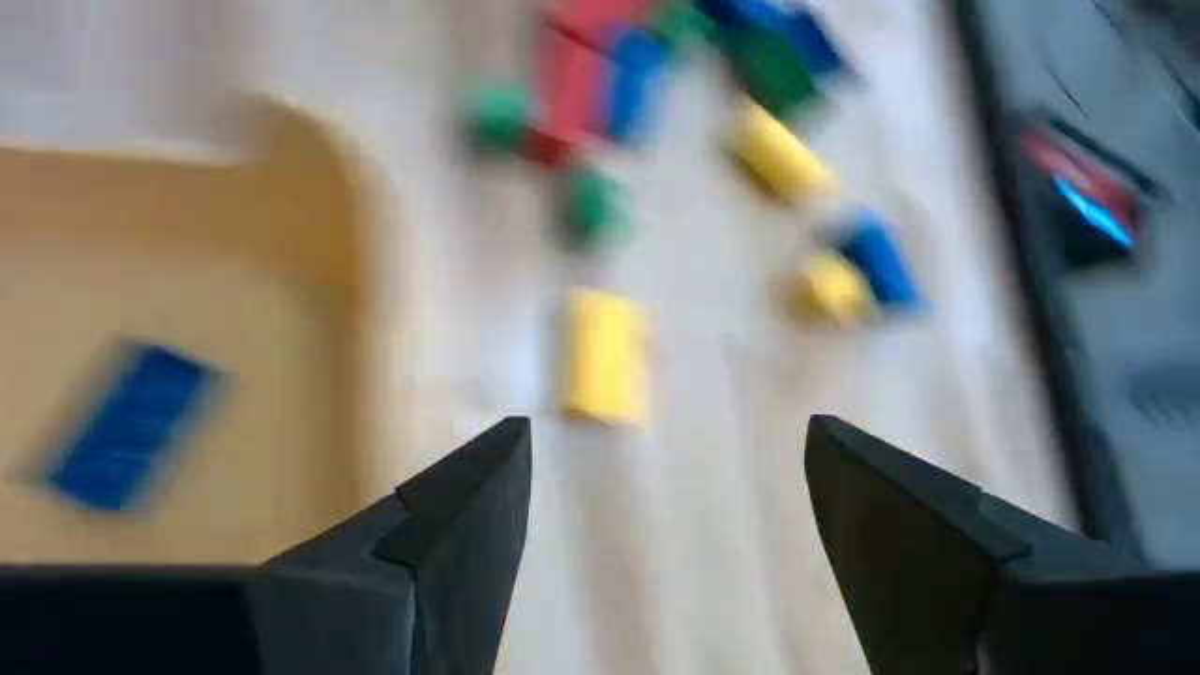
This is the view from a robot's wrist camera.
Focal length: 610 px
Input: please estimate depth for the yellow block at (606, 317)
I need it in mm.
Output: ~299 mm
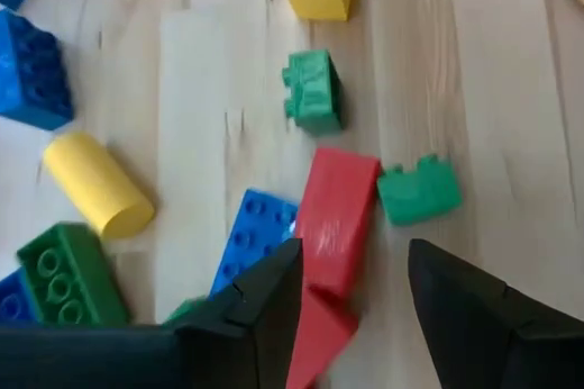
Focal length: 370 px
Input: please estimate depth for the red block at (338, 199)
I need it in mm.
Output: ~161 mm
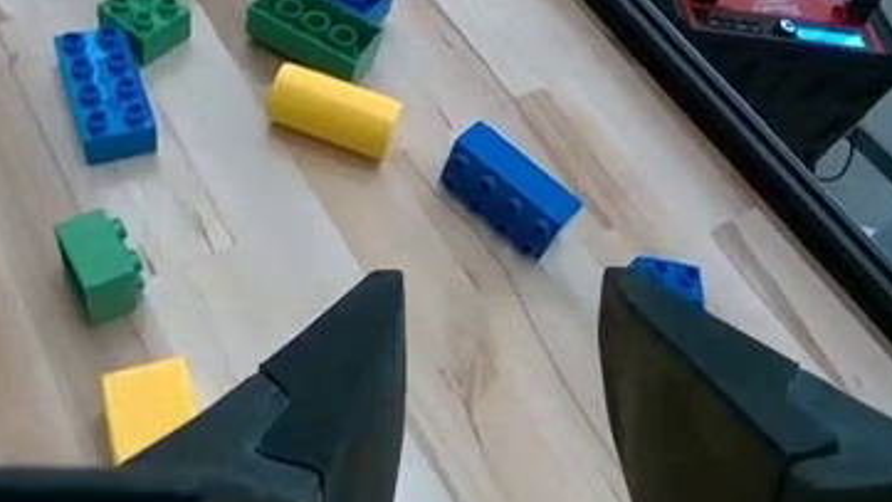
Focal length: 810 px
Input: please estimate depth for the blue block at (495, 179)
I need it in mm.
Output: ~374 mm
